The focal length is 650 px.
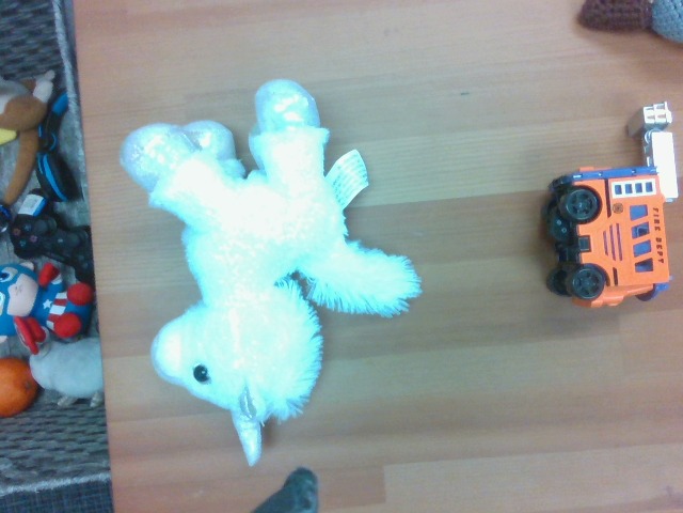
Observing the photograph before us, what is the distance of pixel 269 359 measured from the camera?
0.386 metres

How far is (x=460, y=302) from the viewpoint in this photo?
43.2 centimetres

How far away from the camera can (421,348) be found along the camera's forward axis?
43.2 cm

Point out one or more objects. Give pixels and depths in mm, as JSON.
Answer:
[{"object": "orange toy car", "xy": [614, 237], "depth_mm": 380}]

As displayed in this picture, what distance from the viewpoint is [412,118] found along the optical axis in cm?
43.5

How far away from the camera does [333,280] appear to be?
1.320 feet

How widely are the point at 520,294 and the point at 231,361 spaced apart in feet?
0.637

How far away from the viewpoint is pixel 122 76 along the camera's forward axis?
0.441 m

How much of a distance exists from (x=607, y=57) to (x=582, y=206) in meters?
0.121

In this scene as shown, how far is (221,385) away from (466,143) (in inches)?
8.74

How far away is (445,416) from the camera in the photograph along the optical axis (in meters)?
0.430

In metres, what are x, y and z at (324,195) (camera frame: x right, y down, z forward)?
(-0.011, -0.033, 0.387)

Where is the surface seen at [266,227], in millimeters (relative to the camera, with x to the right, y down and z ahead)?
(-45, -13, 378)

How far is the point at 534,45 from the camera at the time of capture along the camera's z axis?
1.426 ft

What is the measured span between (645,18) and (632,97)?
50mm
